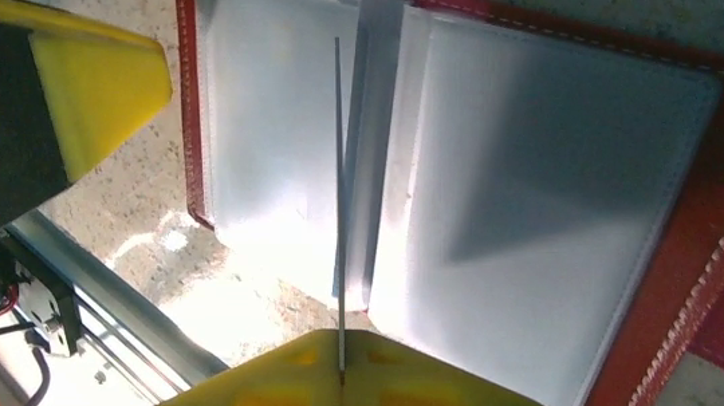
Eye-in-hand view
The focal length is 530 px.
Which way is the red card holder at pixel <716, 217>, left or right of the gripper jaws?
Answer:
right
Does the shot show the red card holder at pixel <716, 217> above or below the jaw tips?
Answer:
above
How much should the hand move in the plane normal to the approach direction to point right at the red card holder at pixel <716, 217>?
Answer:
right 6.7 cm, up 2.2 cm
